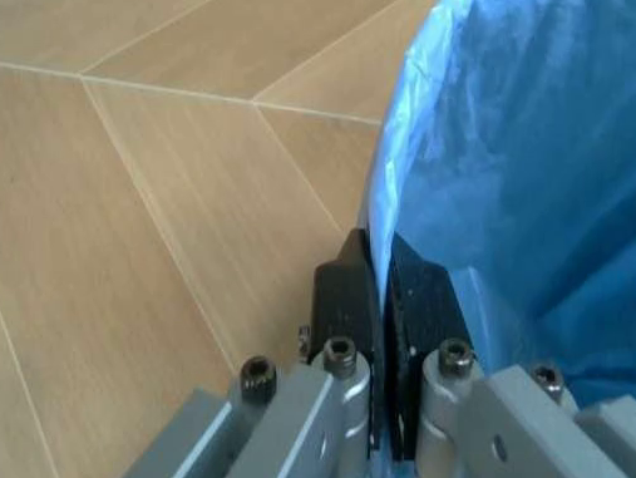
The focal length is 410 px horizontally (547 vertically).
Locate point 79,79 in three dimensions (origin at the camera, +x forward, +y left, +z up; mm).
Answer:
(455, 258, 129)

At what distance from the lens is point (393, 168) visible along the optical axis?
0.119 meters

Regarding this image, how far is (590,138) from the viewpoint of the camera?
18.6 cm

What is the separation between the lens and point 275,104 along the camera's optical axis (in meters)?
0.441

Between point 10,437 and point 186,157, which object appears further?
point 186,157

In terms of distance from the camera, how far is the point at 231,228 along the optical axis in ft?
1.262

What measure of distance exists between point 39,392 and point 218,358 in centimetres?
14.1

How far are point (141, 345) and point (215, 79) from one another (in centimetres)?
23.0

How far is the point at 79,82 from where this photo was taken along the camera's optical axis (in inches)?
17.84

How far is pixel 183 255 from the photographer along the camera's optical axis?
1.231 ft

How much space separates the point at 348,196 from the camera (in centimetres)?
39.8

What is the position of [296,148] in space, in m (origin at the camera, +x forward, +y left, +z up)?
(0.420, 0.021, 0.069)

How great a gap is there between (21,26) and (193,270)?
32.6 centimetres

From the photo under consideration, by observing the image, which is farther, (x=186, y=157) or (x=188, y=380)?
(x=186, y=157)

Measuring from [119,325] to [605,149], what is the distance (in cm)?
35.8

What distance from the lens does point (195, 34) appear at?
1.576 ft

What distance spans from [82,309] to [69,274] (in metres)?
0.031

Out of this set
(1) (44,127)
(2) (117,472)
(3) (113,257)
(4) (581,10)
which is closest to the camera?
(4) (581,10)

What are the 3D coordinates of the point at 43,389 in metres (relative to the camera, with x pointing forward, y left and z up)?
(0.330, 0.219, -0.090)

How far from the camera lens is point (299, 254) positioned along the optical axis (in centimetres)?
37.4

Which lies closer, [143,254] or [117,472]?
[117,472]

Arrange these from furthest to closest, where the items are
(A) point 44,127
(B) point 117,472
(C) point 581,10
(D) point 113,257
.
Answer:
(A) point 44,127, (D) point 113,257, (B) point 117,472, (C) point 581,10

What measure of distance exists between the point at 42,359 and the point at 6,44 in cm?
29.8
